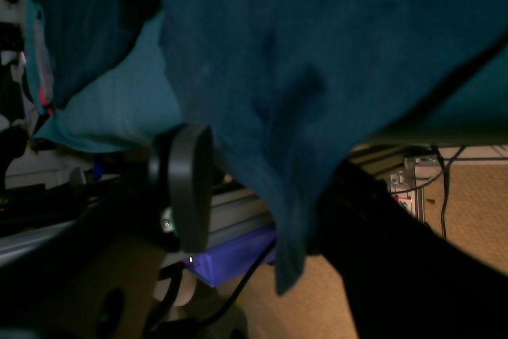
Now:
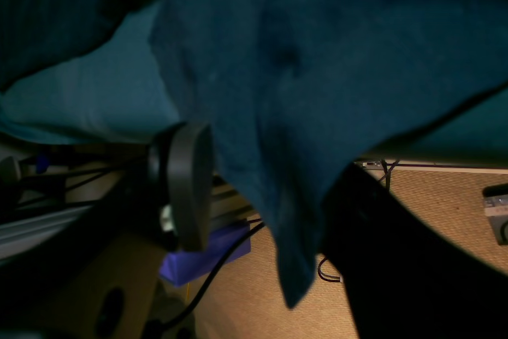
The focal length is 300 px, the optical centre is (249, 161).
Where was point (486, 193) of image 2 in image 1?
out of view
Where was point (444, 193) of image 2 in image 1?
out of view
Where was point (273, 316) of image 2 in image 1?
[325, 321]
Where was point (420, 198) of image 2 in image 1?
[488, 196]
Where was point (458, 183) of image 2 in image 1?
out of view
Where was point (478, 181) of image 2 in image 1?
out of view
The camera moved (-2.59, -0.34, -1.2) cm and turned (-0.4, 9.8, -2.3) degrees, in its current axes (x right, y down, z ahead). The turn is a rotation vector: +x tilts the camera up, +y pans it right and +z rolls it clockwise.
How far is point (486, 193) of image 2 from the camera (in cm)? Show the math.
Match in image 1: out of view, so can't triangulate
Estimated depth ≈ 68.8 cm
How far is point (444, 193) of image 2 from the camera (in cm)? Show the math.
Match in image 1: out of view, so can't triangulate
Estimated depth ≈ 76.0 cm
